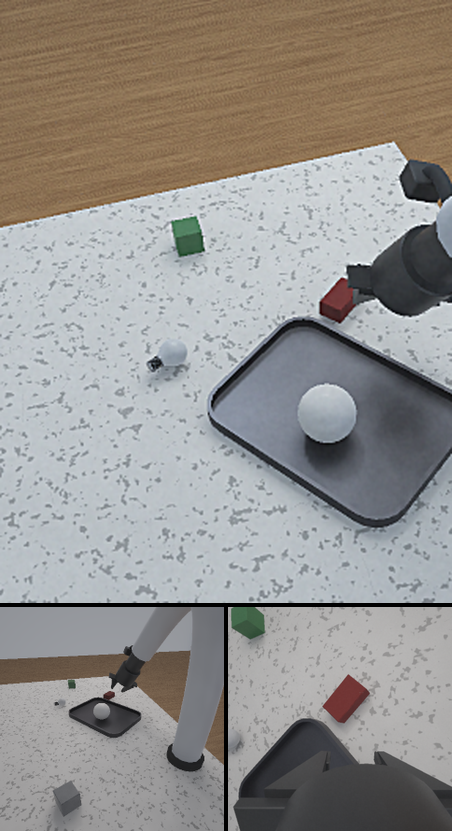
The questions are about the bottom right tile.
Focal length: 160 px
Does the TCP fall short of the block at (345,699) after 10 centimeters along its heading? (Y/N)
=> N
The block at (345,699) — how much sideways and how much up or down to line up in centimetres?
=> Slide 0.4 centimeters to the left and 3.3 centimeters up.
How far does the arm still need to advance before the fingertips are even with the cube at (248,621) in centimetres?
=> It's 15.9 centimeters.
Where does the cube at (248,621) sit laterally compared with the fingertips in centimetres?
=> Something like 14.6 centimeters to the left.
